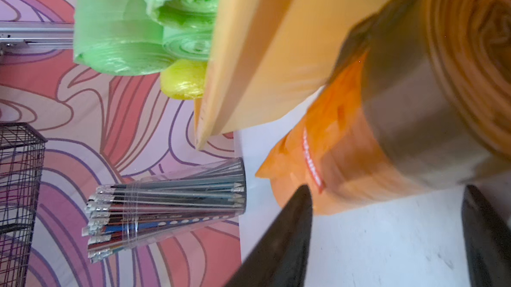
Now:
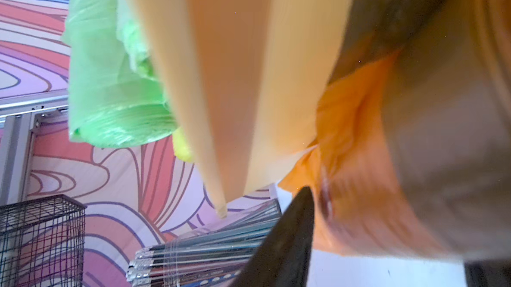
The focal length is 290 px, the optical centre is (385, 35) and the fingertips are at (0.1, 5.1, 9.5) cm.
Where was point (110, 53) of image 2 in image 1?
out of view
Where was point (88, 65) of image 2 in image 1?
out of view
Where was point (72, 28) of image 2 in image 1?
out of view
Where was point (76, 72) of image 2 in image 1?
[85, 3]
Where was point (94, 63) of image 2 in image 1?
out of view
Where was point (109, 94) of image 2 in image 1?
[114, 28]
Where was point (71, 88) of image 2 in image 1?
[76, 17]
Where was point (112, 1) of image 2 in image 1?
out of view
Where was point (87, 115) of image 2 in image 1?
[93, 43]
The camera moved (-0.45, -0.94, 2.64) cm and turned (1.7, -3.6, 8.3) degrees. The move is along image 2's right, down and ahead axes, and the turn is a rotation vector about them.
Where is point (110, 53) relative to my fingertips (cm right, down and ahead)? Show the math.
Same point in image 1: out of view, so can't triangulate
Depth ≈ 14.7 cm
Right of the camera = (x − centre x) × depth ÷ focal length = (110 − 385) × 14.7 ÷ 290 = -13.9 cm
Down from the camera = (y − centre y) × depth ÷ focal length = (53 − 35) × 14.7 ÷ 290 = 0.9 cm
From the fingertips = (right, down, depth) − fingertips = (-13.9, 0.9, 14.7) − (0.1, 5.1, 9.5) = (-14.0, -4.2, 5.2) cm
Would the fingertips close on that exact spot? no
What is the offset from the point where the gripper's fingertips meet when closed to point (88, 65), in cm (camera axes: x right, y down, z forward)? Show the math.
Same point in image 1: out of view, so can't triangulate
Depth ≈ 14.5 cm
Right of the camera = (x − centre x) × depth ÷ focal length = (88 − 385) × 14.5 ÷ 290 = -14.8 cm
Down from the camera = (y − centre y) × depth ÷ focal length = (65 − 35) × 14.5 ÷ 290 = 1.5 cm
From the fingertips = (right, down, depth) − fingertips = (-14.8, 1.5, 14.5) − (0.1, 5.1, 9.5) = (-14.9, -3.6, 5.0) cm
Would the fingertips close on that exact spot? no
